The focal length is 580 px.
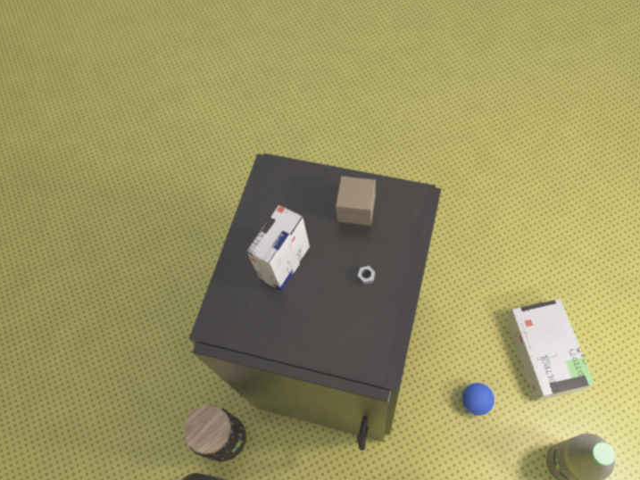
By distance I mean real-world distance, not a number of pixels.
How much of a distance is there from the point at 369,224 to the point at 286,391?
254 millimetres

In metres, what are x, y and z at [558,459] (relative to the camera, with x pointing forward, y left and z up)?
(0.942, -0.387, -0.356)

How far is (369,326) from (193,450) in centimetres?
42.5

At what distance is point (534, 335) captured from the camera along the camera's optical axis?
1.044 metres

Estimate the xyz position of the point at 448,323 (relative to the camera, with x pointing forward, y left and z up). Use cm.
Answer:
(112.7, -24.9, -16.2)

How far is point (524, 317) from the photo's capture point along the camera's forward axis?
1060 mm

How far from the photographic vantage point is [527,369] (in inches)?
41.67

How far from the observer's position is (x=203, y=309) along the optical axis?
0.733m

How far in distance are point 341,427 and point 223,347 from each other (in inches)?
15.41

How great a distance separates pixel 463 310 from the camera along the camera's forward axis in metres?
1.135

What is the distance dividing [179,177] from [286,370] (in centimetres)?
74.9

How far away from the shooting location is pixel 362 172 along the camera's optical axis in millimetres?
798

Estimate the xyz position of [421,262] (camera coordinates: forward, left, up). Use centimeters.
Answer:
(73.4, -12.9, -2.9)

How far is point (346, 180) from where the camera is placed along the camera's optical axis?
743 millimetres

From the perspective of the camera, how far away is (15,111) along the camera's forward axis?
56.77 inches

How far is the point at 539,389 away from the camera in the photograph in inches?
39.89

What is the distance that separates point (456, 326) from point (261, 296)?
52.5cm

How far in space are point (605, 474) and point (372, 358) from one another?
1.508 ft
